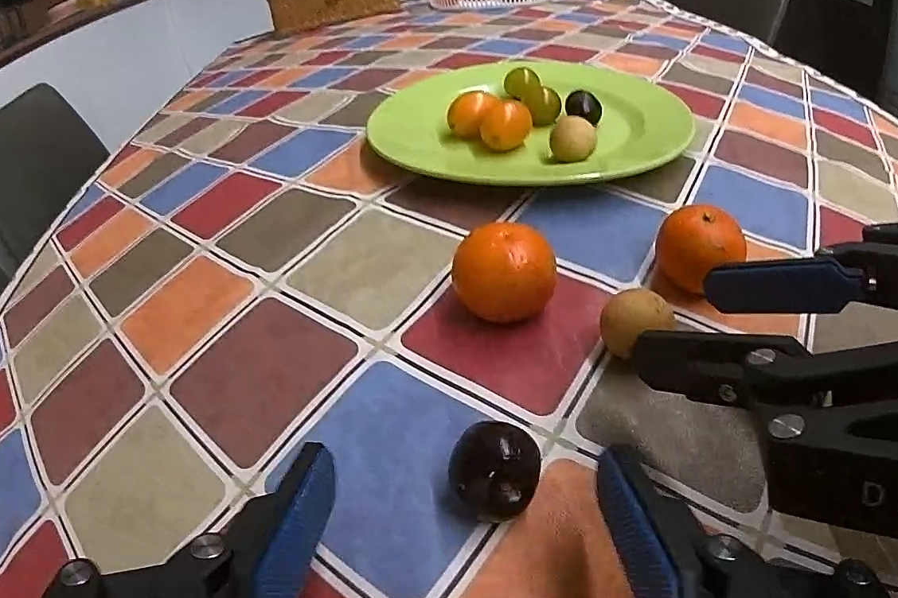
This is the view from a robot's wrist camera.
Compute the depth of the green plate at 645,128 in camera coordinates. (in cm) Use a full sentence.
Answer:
In this image, the depth of the green plate at 645,128 is roughly 28.4 cm.
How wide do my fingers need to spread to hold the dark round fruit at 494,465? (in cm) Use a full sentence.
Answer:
The true width of the dark round fruit at 494,465 is 2.4 cm.
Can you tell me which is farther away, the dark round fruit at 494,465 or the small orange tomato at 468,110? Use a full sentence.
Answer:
Of the dark round fruit at 494,465 and the small orange tomato at 468,110, the more distant from the viewpoint is the small orange tomato.
